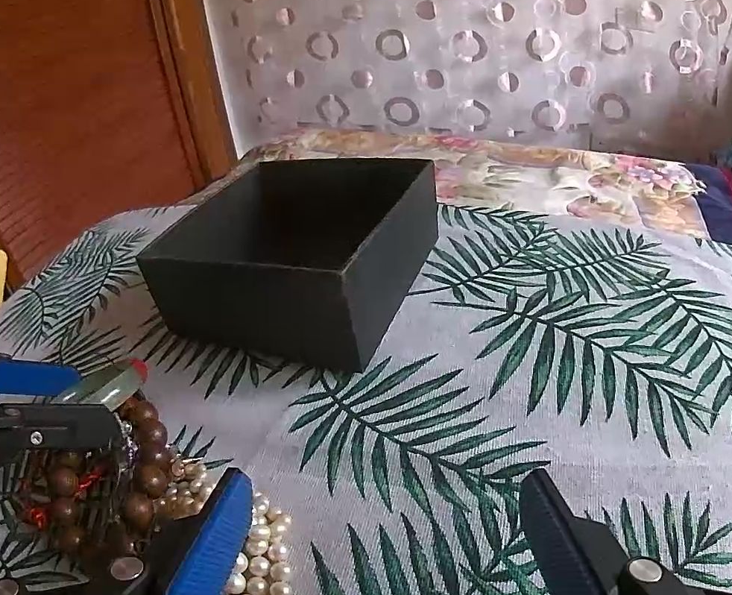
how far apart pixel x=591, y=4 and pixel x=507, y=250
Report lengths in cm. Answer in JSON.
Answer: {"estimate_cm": 184.5}
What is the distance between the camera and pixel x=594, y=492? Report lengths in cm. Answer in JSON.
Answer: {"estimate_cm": 14.3}
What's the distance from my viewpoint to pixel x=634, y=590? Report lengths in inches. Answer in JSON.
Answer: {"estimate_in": 2.3}
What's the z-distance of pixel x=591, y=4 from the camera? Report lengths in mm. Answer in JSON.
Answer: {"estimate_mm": 1431}
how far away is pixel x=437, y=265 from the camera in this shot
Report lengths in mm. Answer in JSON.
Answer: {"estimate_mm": 274}
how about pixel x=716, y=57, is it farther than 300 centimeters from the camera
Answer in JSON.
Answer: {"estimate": false}
